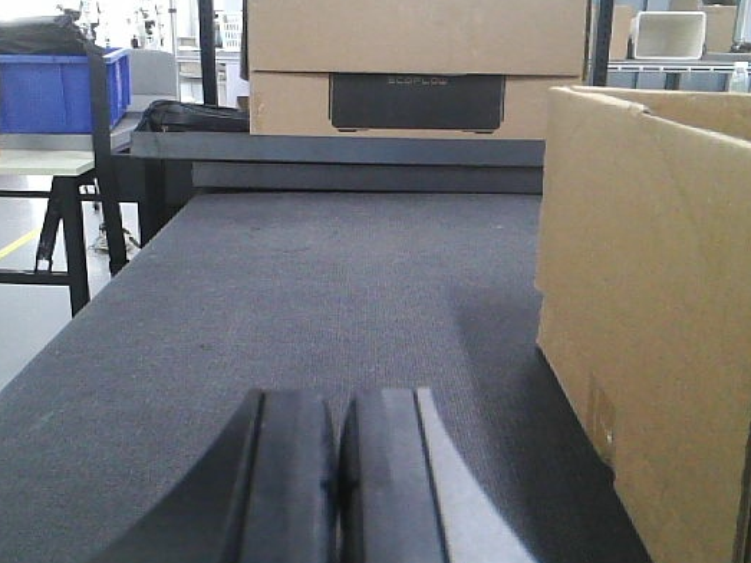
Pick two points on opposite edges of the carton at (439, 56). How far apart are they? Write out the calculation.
Actual size ~ 46.7 cm
Edge pixels: (249, 53), (585, 59)
Size in the image = sqrt((585 - 249)**2 + (59 - 53)**2) = 336 px
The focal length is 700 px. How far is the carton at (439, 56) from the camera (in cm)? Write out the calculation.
Depth = focal length * actual size / size in the image = 700 * 46.7 / 336 = 97.3 cm
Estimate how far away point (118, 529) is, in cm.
34.4
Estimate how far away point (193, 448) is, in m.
0.41
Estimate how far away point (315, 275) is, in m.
0.69
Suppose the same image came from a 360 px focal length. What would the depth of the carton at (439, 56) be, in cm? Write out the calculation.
Depth = focal length * actual size / size in the image = 360 * 46.7 / 336 = 50.0 cm
